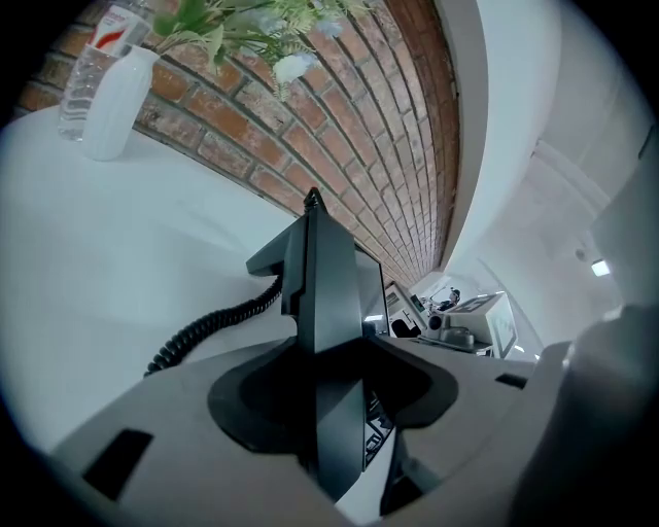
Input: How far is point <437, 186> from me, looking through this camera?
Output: about 649 mm
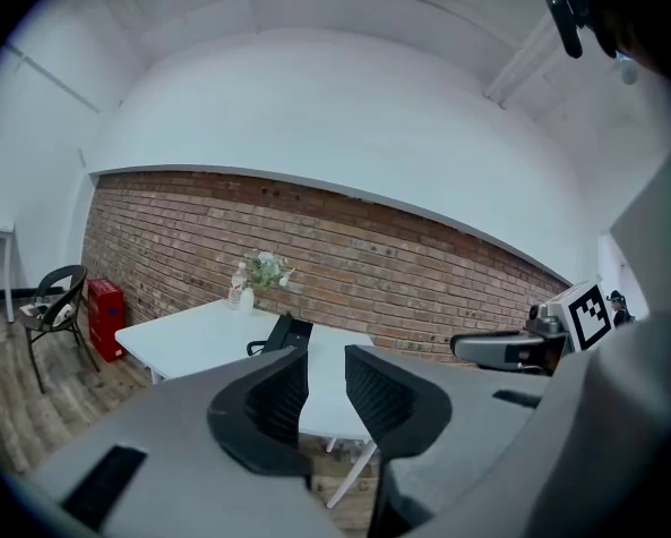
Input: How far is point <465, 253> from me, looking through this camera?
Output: about 918 mm
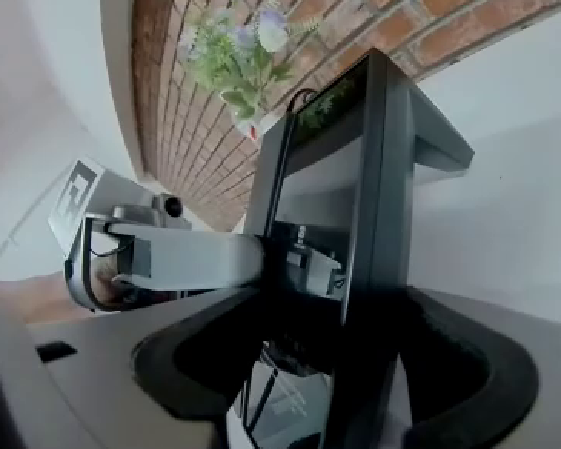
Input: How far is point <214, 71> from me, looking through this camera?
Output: about 289 mm
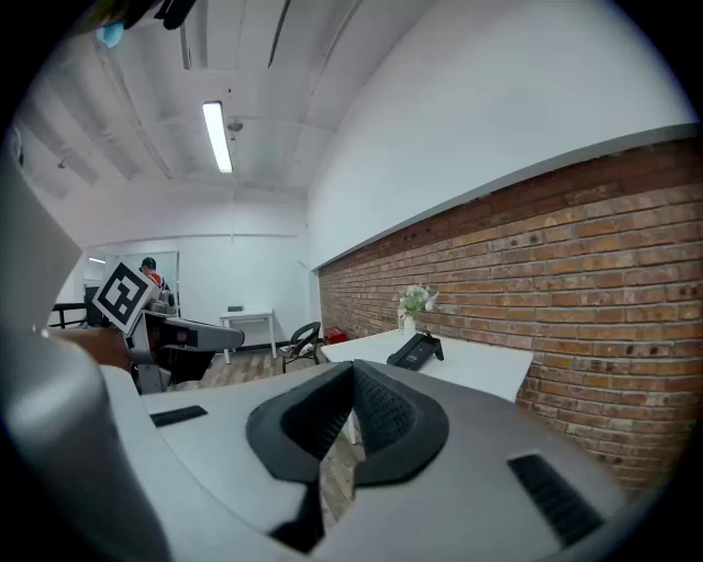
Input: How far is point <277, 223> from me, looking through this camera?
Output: about 3096 mm
